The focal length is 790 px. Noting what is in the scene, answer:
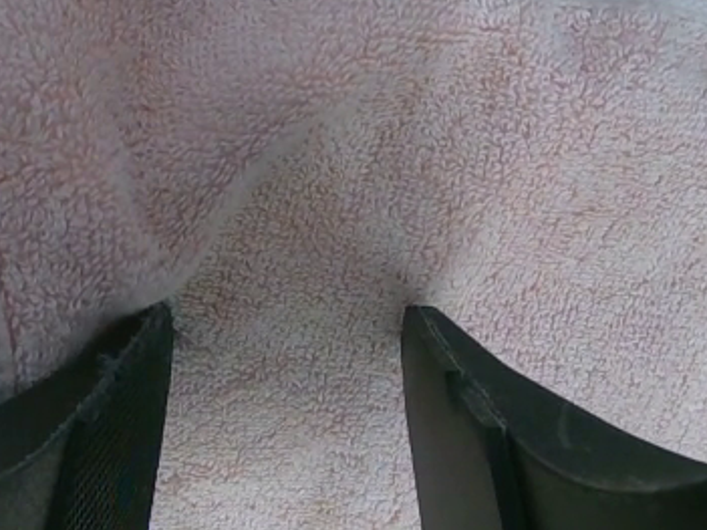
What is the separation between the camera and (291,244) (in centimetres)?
14.8

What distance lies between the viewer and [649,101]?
0.153 metres

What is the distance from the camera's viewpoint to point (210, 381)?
0.506 feet

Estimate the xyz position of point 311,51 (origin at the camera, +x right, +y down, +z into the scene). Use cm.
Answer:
(-0.7, -3.7, 13.5)

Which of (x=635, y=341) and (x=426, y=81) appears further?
(x=635, y=341)

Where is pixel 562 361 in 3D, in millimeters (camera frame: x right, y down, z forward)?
(44, 20, 172)

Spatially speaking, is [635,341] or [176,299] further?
[635,341]

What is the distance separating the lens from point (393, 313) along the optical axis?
0.159 m

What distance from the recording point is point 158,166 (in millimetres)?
138

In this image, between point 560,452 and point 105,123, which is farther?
point 105,123

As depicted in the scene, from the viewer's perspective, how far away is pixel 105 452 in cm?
9.6

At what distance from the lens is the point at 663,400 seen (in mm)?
181

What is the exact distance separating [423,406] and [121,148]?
0.220 ft

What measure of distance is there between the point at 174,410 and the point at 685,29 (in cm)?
12.3

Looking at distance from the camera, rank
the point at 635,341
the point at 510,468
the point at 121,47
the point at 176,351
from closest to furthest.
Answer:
the point at 510,468 < the point at 121,47 < the point at 176,351 < the point at 635,341

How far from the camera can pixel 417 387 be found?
0.428 ft

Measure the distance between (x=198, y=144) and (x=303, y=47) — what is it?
0.025 meters

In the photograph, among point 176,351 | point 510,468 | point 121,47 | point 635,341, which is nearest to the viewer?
point 510,468

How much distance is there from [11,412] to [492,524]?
0.056 m

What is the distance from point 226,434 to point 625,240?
90 millimetres

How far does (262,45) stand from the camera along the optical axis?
13.4cm

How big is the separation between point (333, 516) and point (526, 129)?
0.090 meters

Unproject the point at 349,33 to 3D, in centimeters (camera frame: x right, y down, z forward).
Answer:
(-0.1, -4.0, 13.5)
